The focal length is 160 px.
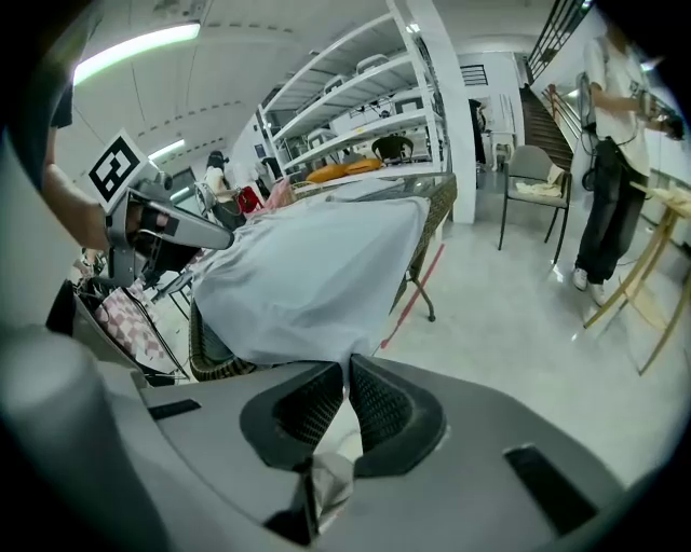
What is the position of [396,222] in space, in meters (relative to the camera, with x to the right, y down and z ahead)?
(0.053, -0.056, 0.164)

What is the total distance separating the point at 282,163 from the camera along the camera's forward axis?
1.926 meters

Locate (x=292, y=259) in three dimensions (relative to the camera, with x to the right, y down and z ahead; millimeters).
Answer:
(-55, -17, 159)

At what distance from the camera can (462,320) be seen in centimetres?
70.3

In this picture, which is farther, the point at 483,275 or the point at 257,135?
the point at 257,135

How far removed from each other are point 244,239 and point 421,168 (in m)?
1.346

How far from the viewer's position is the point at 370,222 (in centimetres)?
18.3

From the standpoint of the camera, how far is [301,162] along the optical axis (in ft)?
6.118

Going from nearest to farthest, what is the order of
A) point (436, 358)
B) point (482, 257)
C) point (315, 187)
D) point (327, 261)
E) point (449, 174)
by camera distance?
point (327, 261), point (449, 174), point (436, 358), point (482, 257), point (315, 187)

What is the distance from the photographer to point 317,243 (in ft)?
0.570

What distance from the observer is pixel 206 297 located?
0.149m

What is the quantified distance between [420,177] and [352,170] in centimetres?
139.7

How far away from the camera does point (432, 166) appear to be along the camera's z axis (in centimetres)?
109.0

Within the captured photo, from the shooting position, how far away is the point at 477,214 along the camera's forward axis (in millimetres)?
1491

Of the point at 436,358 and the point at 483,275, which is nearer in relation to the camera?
the point at 436,358

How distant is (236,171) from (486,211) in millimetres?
5720

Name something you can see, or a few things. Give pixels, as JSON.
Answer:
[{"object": "pants", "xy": [314, 274]}]

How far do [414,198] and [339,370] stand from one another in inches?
8.58
